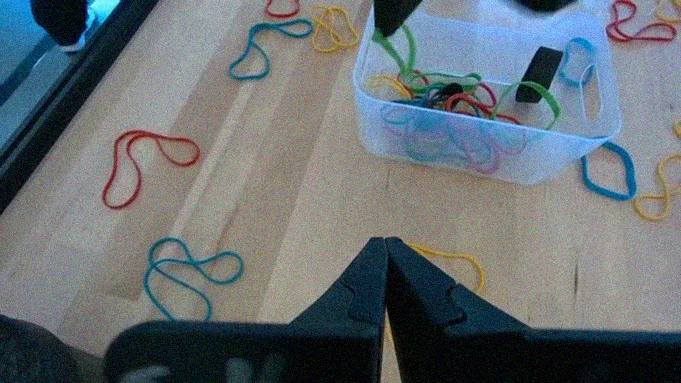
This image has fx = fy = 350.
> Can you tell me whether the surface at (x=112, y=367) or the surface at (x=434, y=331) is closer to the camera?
the surface at (x=112, y=367)
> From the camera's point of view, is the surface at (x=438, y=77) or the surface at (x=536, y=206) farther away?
the surface at (x=438, y=77)
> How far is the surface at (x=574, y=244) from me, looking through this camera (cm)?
28.5 cm
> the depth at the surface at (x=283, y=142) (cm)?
32.6 cm
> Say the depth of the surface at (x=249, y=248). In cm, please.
27.9 cm
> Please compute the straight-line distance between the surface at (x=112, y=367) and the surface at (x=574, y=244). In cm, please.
33.1 cm
